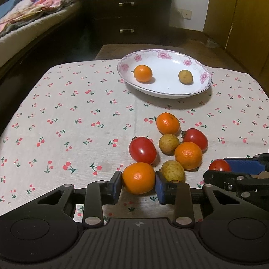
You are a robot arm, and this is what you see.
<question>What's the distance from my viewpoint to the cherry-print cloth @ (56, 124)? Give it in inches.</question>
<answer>~8.9 inches.</answer>
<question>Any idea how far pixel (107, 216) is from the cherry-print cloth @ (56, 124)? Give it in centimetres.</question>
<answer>~16.1 centimetres.</answer>
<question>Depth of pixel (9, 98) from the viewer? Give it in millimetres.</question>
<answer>~262 millimetres.</answer>
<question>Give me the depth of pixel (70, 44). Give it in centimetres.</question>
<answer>~64.2 centimetres.</answer>
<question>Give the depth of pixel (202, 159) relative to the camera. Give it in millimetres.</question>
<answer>~194 millimetres.</answer>
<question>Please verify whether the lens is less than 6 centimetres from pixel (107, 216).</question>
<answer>Nope.</answer>
